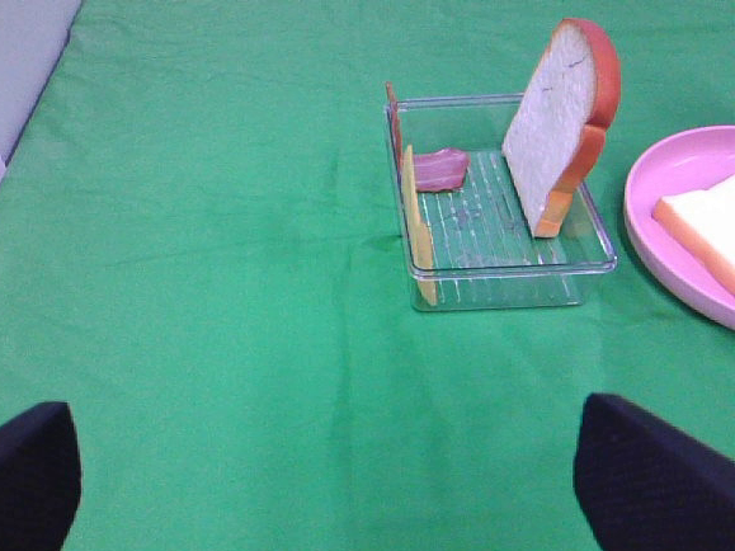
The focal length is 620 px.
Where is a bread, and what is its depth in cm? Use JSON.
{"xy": [555, 133], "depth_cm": 44.6}
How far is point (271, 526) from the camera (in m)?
0.349
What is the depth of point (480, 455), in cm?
37.2
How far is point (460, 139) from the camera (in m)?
0.545
